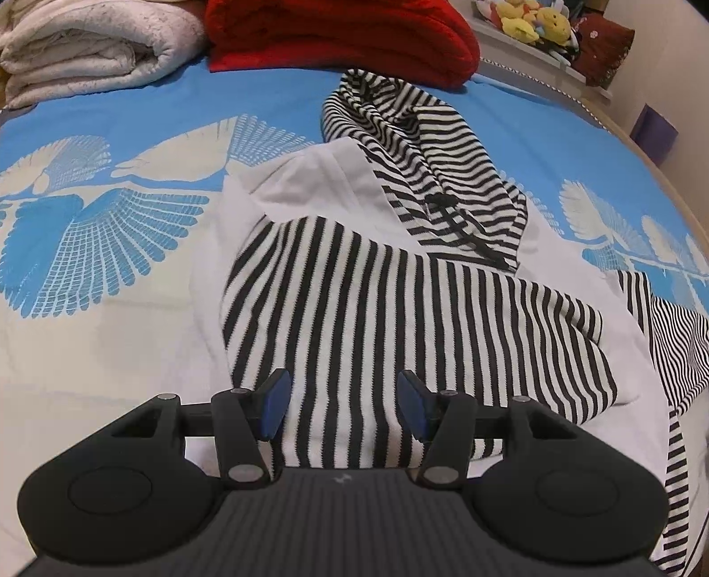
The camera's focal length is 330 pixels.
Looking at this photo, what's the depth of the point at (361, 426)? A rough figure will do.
around 0.20 m
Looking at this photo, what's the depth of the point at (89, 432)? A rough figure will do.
around 0.16 m
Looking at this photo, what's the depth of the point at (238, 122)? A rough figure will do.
around 0.40 m
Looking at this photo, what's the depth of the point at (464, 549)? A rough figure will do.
around 0.04 m
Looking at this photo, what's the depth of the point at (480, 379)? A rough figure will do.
around 0.23 m
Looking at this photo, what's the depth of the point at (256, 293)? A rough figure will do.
around 0.24 m
